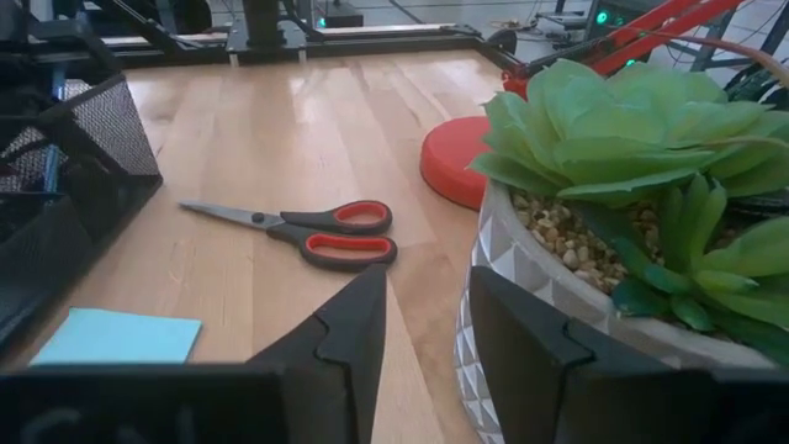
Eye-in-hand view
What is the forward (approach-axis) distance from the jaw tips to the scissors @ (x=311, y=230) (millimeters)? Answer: I'd say 191mm.
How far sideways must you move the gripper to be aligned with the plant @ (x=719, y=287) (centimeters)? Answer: Roughly 7.3cm right for the plant @ (x=719, y=287).
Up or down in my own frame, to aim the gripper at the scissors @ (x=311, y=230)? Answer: You'd move down.
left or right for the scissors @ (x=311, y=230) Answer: From what I can see, left.
